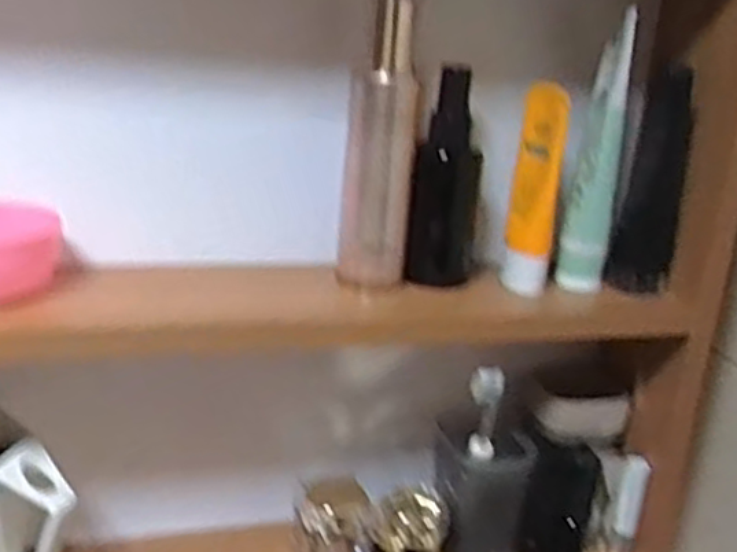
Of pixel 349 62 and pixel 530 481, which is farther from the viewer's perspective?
pixel 530 481

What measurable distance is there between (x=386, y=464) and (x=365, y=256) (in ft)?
0.662

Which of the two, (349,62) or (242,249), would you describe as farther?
(242,249)

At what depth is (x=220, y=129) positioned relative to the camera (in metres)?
0.552

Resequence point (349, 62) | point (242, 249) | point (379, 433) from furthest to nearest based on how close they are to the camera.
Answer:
point (379, 433)
point (242, 249)
point (349, 62)

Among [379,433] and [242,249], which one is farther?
[379,433]

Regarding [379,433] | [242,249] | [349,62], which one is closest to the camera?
[349,62]

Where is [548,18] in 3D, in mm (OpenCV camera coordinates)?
(127, -181, 613)

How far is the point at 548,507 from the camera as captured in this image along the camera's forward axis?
0.606m

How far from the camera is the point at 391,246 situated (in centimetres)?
53.2

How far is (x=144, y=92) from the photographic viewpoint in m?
0.546

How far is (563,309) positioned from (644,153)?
0.117 m

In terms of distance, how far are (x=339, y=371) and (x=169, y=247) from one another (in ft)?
0.489

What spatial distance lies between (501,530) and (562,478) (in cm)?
5.6

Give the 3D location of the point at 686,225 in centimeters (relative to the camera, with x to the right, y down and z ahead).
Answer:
(21.0, -3.3, 56.8)

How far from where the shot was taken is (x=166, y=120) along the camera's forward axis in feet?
1.810

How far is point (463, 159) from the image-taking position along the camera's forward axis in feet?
1.772

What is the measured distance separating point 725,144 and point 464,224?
16.7cm

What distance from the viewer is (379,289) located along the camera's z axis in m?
0.534

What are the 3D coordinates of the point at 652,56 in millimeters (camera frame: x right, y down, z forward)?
(196, -151, 598)

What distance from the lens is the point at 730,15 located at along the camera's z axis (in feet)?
1.699

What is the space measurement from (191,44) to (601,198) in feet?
0.890

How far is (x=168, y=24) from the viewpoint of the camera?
0.527 metres
